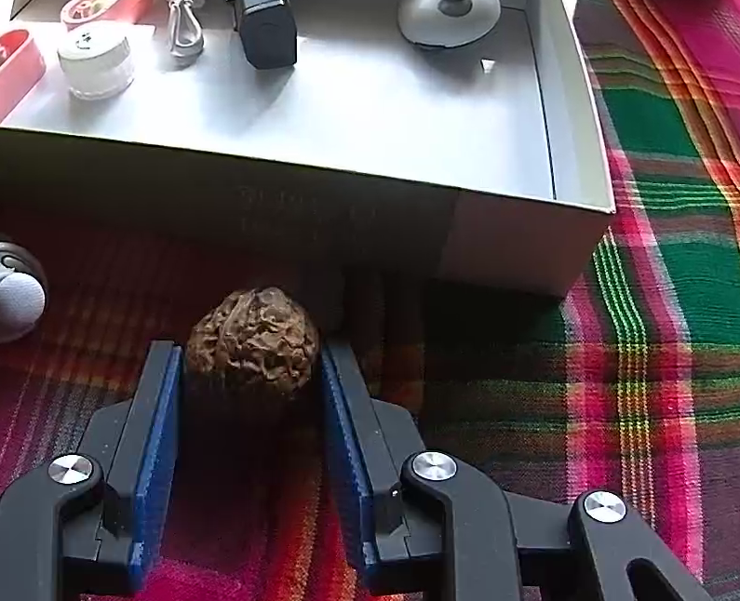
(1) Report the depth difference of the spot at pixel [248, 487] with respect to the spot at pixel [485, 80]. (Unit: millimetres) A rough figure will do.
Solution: -75
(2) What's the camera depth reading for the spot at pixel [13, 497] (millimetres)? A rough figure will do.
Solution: 67
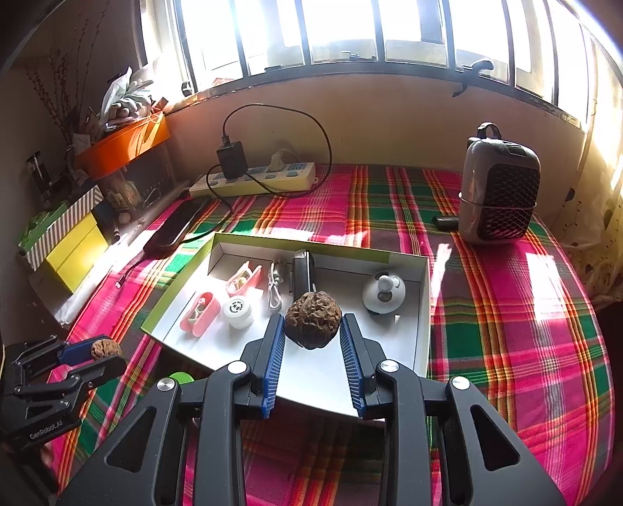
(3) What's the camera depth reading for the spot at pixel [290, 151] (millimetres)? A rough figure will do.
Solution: 474
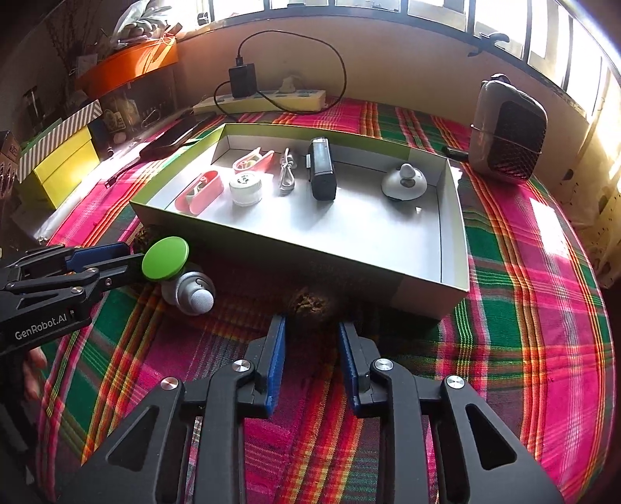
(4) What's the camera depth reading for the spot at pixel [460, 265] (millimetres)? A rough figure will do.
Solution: 116
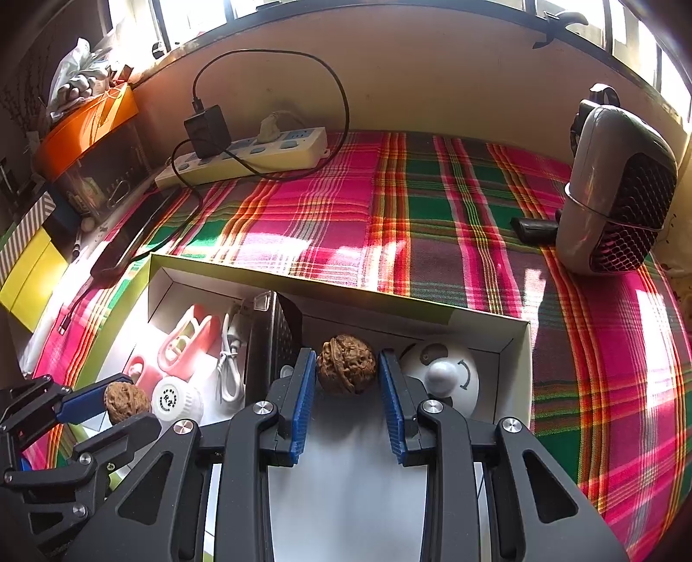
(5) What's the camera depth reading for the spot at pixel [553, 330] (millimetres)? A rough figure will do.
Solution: 129
